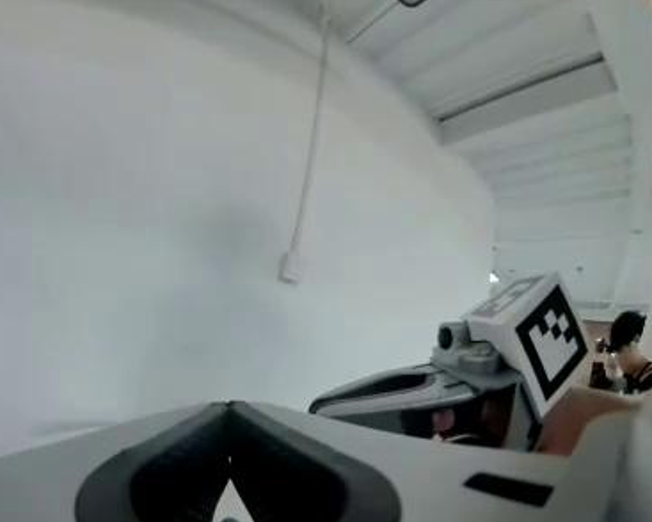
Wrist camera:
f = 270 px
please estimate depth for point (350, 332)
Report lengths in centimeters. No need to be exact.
I'd say 112cm.
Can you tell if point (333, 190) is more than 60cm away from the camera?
yes
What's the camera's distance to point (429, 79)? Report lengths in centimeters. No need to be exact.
Close to 156cm.
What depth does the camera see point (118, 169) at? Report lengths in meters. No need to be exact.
I'd estimate 0.59m.
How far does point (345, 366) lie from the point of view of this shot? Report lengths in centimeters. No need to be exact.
About 109cm from the camera.
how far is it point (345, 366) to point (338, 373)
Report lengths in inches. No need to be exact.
Somewhere around 2in.
